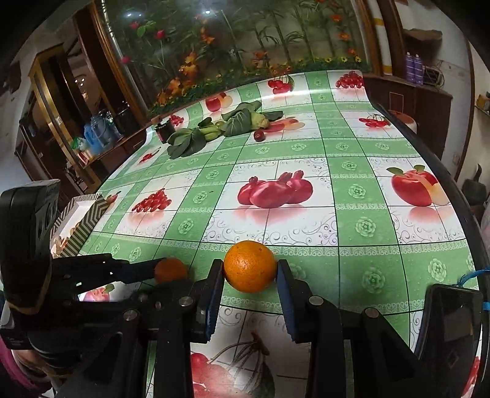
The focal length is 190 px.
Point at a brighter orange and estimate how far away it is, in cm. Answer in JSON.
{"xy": [250, 269], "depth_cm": 10.9}
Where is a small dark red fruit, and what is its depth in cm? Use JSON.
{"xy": [259, 135], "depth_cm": 31.4}
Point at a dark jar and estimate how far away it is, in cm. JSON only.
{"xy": [165, 131], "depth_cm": 50.0}
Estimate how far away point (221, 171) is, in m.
0.28
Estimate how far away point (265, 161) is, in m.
0.27
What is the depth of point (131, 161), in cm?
53.9
